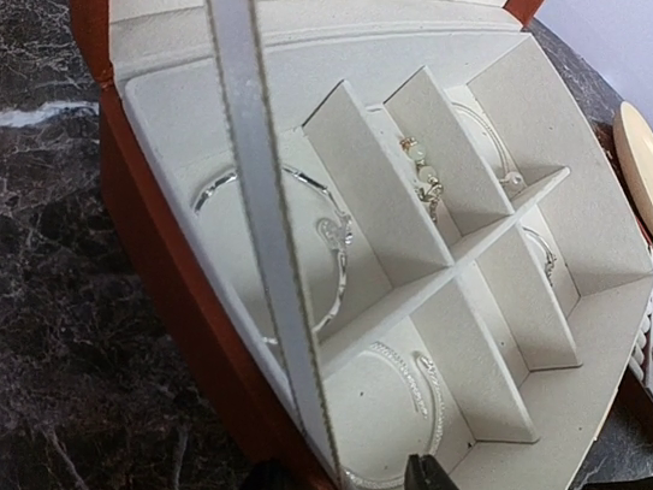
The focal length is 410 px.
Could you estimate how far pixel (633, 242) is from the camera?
Estimated at 19.8 centimeters.
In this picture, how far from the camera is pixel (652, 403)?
I'd say 23.6 centimeters.
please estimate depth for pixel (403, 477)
I'd estimate 14.2 centimeters.
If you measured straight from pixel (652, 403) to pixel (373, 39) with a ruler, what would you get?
Approximately 32.6 centimeters.
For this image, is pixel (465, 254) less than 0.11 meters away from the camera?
No.
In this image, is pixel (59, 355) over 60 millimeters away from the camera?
Yes.
